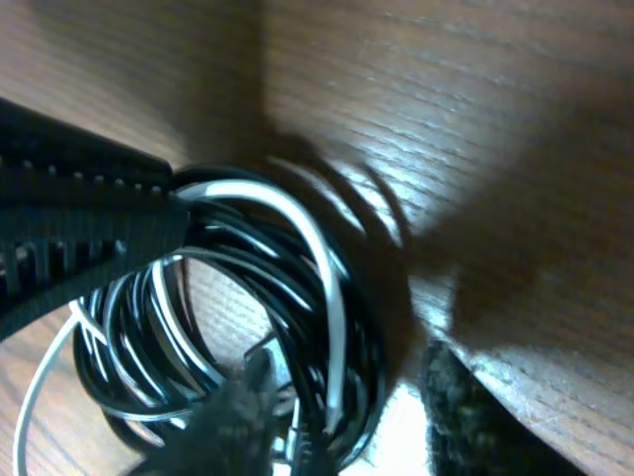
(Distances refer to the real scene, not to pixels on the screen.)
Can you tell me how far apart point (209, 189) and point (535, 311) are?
8.2cm

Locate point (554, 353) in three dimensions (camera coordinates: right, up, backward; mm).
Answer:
(52, -25, -91)

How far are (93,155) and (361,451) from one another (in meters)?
0.097

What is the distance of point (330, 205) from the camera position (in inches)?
4.16

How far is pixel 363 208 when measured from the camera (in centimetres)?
10.2

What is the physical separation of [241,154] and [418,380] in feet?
0.244

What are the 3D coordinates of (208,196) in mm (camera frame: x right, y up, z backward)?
(-28, 11, -112)

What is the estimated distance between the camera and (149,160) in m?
0.103

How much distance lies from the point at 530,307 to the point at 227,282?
0.268ft

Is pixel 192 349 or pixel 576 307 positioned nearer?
pixel 576 307

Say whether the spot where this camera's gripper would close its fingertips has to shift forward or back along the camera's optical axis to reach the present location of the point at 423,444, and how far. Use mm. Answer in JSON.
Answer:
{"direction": "back", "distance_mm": 36}

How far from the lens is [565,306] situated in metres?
0.087

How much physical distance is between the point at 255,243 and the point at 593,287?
3.01 inches

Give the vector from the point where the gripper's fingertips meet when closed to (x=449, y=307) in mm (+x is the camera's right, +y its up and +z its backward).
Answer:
(26, 18, -4)

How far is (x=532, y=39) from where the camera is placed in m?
0.076

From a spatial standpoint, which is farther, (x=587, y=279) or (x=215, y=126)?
(x=215, y=126)

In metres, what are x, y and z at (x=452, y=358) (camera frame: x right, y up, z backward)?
(0.027, -0.024, -0.085)

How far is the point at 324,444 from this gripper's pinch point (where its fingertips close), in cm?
2.3

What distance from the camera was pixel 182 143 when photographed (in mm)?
122

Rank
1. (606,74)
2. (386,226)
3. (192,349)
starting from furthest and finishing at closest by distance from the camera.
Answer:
(192,349)
(386,226)
(606,74)

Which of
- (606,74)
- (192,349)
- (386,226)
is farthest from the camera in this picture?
(192,349)

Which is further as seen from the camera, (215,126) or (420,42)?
(215,126)

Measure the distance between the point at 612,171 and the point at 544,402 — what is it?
0.053m

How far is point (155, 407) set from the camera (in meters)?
0.135

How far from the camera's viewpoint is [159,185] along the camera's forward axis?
103 millimetres

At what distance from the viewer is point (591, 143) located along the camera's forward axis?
76mm

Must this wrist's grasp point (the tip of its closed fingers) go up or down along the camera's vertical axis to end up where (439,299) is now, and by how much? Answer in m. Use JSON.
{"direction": "up", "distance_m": 0.020}
